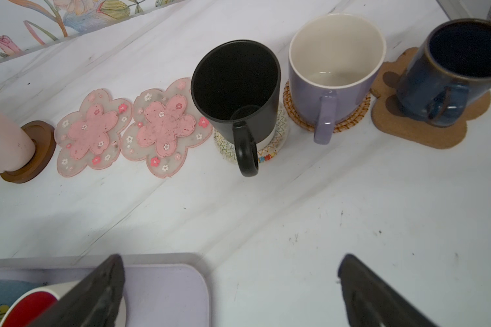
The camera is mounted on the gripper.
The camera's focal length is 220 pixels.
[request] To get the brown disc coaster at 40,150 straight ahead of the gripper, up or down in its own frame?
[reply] Move down.
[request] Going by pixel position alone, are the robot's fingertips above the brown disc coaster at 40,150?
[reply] No.
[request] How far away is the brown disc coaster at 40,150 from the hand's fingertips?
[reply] I estimate 17.1 inches.
